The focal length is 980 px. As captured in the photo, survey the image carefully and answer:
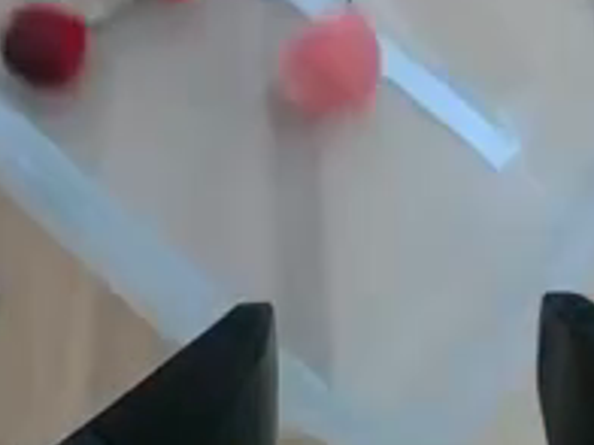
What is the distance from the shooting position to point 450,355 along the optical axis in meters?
0.270

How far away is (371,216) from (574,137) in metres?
0.081

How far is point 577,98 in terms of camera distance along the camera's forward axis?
0.323 meters

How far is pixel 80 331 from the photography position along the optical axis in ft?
0.805

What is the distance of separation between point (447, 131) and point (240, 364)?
0.736 feet

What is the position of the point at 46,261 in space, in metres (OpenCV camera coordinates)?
(-0.063, 0.010, 0.251)

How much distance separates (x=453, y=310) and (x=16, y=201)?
12.2 cm

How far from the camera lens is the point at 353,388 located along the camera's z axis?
0.257 m

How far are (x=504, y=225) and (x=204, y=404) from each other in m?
0.226

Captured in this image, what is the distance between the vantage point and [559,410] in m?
0.099

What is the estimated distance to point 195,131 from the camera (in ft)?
0.911

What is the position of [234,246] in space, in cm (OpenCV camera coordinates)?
(-1.6, 0.6, 26.6)

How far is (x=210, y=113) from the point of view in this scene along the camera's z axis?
28.2 centimetres

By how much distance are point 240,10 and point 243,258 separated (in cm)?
8.3

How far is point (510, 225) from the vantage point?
0.963ft

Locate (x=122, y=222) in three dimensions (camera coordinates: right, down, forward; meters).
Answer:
(-0.033, 0.000, 0.186)

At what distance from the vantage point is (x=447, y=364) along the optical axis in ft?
0.880

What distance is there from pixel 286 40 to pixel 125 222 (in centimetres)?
13.0
